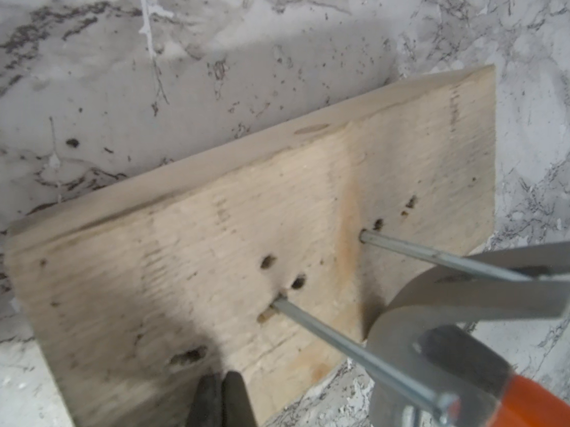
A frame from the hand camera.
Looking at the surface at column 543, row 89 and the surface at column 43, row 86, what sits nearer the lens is the surface at column 43, row 86.
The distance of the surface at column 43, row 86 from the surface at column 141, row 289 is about 2.1 in.
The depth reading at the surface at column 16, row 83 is 2.7 in.
